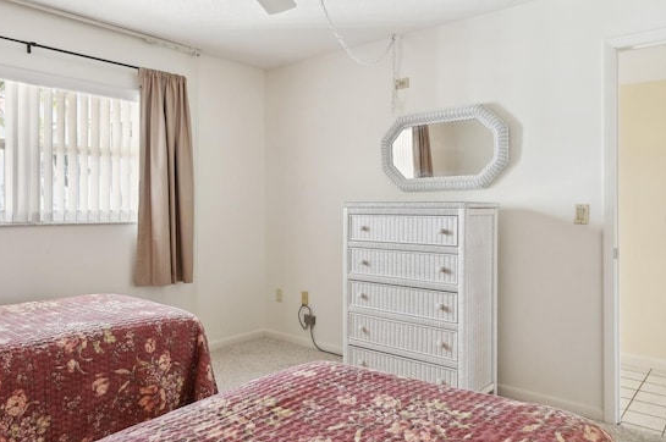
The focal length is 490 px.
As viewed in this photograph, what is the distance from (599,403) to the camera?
8.92ft

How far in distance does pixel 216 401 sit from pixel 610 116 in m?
2.52

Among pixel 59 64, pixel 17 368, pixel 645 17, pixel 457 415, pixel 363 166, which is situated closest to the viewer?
pixel 457 415

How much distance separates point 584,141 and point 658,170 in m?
1.37

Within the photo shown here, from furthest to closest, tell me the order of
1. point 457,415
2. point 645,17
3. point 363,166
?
1. point 363,166
2. point 645,17
3. point 457,415

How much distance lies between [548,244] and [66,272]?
9.81 feet

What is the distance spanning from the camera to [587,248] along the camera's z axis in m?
2.76

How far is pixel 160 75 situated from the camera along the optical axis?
11.6 feet

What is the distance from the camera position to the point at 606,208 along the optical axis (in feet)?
8.79

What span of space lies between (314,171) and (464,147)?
51.9 inches

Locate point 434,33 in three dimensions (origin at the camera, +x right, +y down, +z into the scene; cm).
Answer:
(69, -127, 335)

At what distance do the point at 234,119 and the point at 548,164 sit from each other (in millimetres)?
2498

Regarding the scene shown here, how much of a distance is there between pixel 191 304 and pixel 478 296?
2.21 metres

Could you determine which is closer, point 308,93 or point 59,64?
point 59,64

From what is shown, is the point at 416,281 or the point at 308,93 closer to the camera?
the point at 416,281

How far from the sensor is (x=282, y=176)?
4257mm

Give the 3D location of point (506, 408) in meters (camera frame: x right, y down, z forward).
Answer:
(0.42, 0.45, 1.20)

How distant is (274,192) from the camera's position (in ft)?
14.2

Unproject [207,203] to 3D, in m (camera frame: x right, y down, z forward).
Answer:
(-1.02, -0.14, 3.93)

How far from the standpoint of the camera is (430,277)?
9.03 feet

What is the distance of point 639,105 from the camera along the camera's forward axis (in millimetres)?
3779

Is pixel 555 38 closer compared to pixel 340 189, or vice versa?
pixel 555 38

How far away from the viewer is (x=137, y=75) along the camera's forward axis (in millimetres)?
3472
